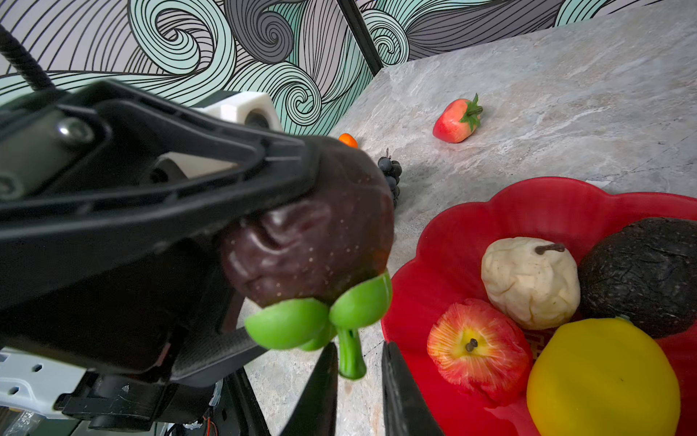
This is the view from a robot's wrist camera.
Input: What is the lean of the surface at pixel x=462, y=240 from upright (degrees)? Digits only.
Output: 42
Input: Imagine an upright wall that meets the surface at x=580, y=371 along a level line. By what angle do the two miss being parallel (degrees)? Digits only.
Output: 88
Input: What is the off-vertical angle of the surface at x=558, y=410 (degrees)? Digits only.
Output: 65
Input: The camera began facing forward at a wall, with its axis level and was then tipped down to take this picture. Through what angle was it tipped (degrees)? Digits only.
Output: 40
